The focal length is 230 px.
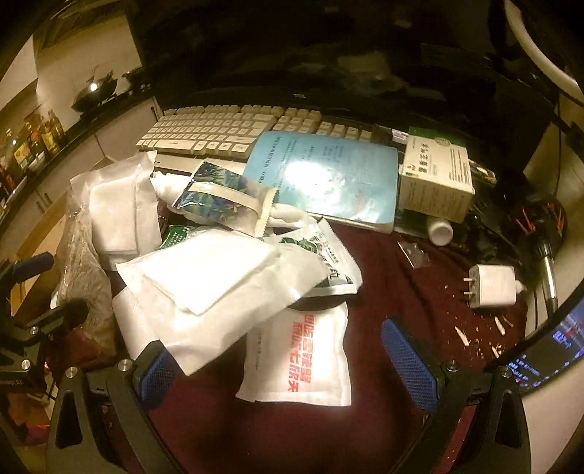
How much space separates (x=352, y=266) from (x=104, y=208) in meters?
0.26

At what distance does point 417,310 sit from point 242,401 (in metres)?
0.15

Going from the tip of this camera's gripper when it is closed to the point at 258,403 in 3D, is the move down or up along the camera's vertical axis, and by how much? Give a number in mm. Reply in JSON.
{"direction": "down", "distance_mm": 69}

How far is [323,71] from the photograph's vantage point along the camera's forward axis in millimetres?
230

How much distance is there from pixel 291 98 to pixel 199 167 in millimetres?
196

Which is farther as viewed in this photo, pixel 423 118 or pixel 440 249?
pixel 423 118

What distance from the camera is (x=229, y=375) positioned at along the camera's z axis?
142 mm

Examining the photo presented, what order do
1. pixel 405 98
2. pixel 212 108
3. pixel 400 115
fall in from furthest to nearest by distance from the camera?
1. pixel 212 108
2. pixel 400 115
3. pixel 405 98

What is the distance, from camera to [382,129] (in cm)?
28.2

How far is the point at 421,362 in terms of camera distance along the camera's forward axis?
6.7 centimetres

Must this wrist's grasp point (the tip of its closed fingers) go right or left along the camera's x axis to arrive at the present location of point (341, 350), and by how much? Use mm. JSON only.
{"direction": "right", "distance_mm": 36}

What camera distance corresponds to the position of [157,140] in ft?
1.09

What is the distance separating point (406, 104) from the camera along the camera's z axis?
0.703 ft

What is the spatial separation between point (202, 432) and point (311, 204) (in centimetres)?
22.8

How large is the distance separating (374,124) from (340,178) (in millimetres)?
136

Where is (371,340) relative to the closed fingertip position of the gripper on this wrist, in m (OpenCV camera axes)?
(0.061, 0.030, 0.021)

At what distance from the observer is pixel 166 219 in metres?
0.22

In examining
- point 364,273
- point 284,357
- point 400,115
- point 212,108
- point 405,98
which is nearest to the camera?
point 284,357

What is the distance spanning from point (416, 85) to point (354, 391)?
32.3 cm

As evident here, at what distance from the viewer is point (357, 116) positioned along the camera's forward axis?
0.890ft

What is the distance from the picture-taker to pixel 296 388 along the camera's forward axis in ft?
0.43

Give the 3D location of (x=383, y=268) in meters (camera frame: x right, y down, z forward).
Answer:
(0.085, 0.015, 0.186)

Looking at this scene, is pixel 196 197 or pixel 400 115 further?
pixel 400 115

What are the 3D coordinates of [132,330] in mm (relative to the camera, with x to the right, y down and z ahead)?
(-139, 71, 156)

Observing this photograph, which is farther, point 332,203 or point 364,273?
point 332,203

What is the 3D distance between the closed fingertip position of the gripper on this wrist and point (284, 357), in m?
0.04

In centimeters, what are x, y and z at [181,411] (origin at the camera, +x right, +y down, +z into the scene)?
(-8.0, 12.0, 12.2)
